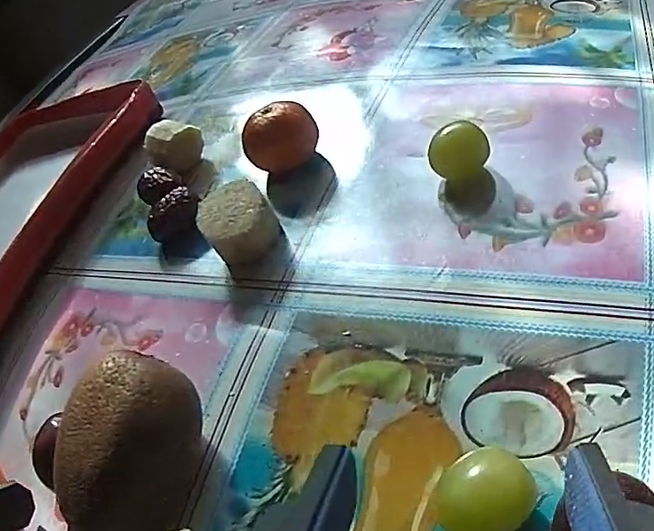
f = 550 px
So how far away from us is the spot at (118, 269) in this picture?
263 millimetres

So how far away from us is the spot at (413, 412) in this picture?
160 millimetres

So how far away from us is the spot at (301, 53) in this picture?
359 millimetres

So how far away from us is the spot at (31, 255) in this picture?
272 millimetres

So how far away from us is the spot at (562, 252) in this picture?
180 millimetres

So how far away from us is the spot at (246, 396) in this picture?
185 millimetres

